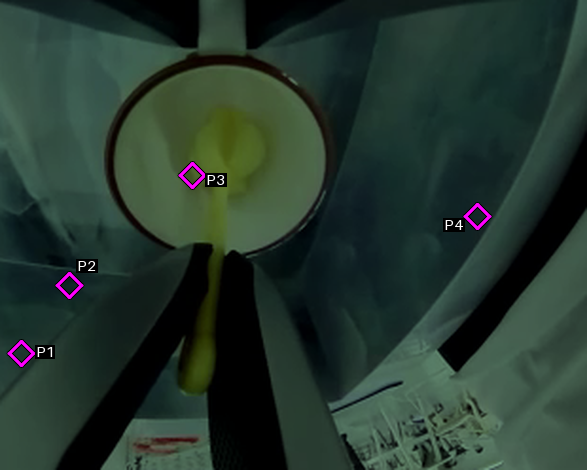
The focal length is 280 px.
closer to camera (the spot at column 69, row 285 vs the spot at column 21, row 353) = The spot at column 21, row 353.
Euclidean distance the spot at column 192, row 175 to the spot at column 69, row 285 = 19.8 cm.
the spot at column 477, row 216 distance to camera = 11.6 cm.
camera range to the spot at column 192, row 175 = 10.5 cm.
